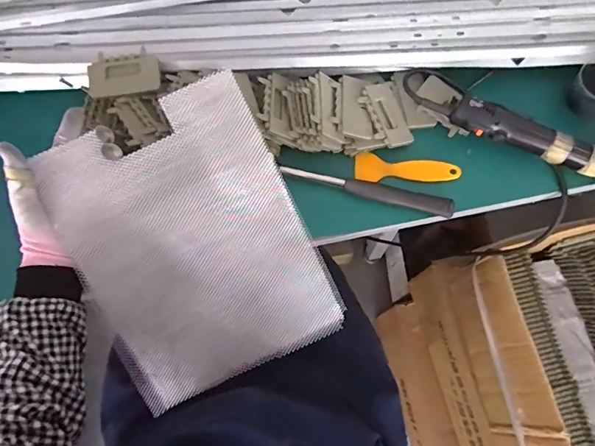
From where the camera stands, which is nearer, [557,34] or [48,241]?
[48,241]

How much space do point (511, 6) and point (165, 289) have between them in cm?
54.7

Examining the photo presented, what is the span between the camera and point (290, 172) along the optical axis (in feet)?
1.696

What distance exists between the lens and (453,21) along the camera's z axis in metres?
0.520

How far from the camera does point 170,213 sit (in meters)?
0.486

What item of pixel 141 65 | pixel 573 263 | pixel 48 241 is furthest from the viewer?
pixel 573 263

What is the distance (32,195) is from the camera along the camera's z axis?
1.472 feet

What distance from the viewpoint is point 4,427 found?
1.247 feet

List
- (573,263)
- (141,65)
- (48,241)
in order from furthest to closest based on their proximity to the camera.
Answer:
1. (573,263)
2. (141,65)
3. (48,241)

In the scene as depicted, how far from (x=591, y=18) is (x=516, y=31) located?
0.306 ft

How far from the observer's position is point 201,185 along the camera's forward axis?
487 mm

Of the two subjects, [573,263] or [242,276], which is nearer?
[242,276]

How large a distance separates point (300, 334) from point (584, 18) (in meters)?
0.527

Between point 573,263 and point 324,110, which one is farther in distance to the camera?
point 573,263

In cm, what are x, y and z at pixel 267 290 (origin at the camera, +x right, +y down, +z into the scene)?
(-3.7, 8.4, 51.8)

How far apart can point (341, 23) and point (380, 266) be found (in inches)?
34.73

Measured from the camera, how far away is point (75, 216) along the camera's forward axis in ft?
1.530

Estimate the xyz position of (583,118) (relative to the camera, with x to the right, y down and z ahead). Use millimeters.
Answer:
(382, -140, 557)

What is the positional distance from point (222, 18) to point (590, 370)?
0.765m

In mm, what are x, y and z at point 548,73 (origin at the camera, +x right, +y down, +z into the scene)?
(335, -200, 556)

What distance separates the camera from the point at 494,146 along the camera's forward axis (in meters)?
0.538

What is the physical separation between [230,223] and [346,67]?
0.250m

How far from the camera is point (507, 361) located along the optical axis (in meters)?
0.607
